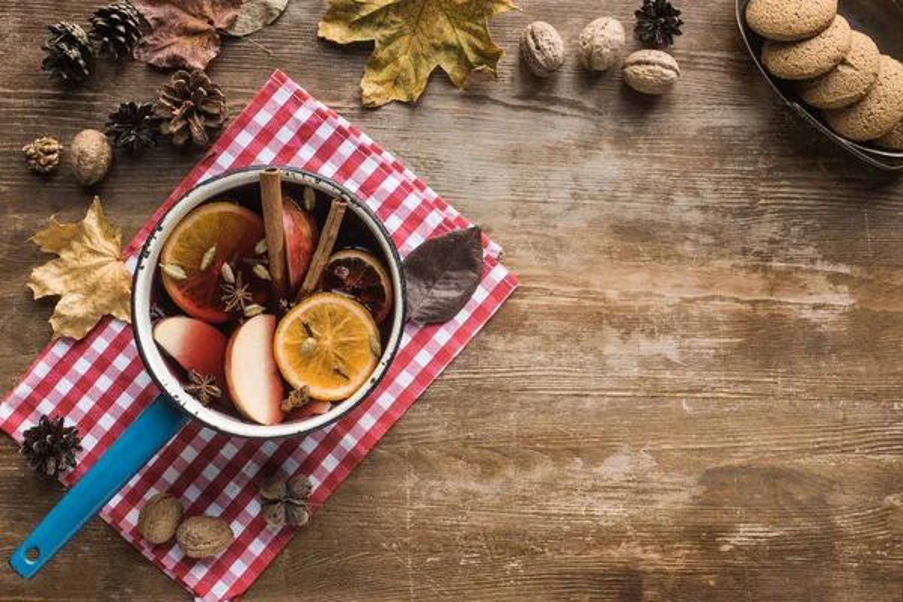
Between the orange slice seen at (229, 249) and the cookie seen at (808, 53), what's the distance?
Somewhere around 0.441 m.

teleop here, will the apple slice seen at (255, 370) fit between the pads at 0.02 m open?
No

Looking at the cinnamon stick seen at (274, 232), how wide is it?
That'd be about 0.012 m.

How much is the width of the orange slice seen at (229, 249)?
I'd estimate 0.078 m.

Can you estimate how wide the pine cone seen at (190, 107) actually is?
Roughly 0.052 m.

